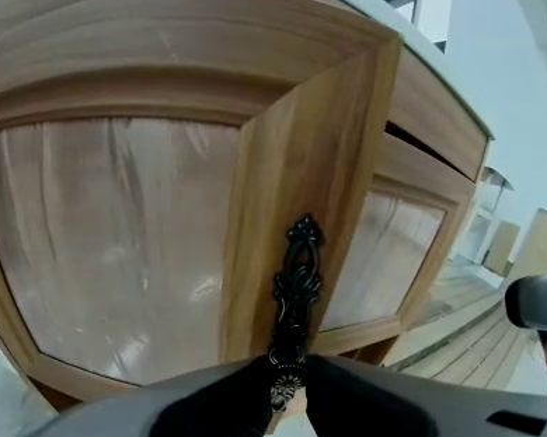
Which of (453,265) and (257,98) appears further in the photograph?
(453,265)

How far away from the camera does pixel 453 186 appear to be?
0.719 feet

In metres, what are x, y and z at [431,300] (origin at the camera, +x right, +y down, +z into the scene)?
(0.747, 0.365, 0.800)

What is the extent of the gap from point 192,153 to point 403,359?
0.721 meters

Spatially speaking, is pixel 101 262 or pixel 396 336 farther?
pixel 396 336

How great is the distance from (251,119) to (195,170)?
0.157 feet

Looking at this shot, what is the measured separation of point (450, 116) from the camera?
0.185m

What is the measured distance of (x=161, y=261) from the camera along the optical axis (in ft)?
0.482

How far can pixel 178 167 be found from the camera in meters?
0.132

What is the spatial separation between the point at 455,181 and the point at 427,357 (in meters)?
0.744

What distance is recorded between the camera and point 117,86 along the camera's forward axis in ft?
0.333

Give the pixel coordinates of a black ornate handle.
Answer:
(295, 275)

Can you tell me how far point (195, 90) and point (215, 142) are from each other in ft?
0.111

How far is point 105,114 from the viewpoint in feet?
0.347

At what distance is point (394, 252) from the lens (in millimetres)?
230

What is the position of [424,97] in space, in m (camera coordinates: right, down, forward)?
(0.140, -0.122, 0.166)

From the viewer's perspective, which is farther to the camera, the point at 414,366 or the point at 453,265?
the point at 453,265

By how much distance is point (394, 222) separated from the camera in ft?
0.692
